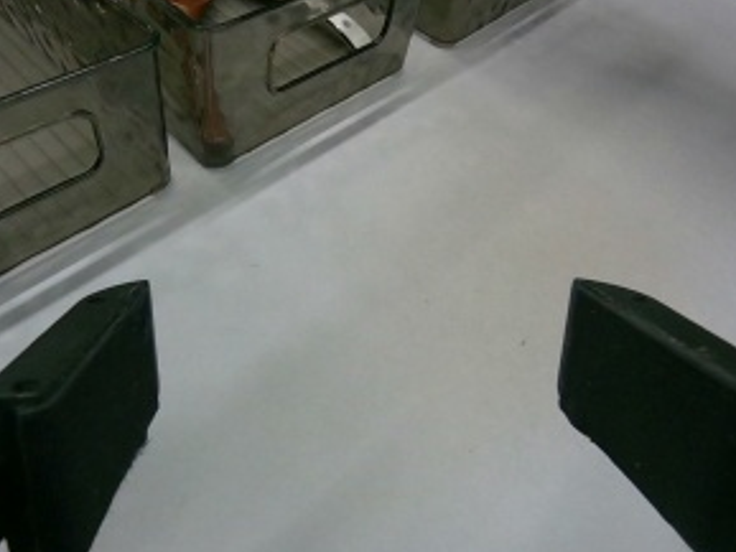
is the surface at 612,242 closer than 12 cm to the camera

no

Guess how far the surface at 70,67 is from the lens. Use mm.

273 mm

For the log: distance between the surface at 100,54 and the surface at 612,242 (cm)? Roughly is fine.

26 cm

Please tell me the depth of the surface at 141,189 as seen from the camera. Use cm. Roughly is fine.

24 cm

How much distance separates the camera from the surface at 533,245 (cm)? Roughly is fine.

28 cm

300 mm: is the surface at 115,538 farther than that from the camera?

no

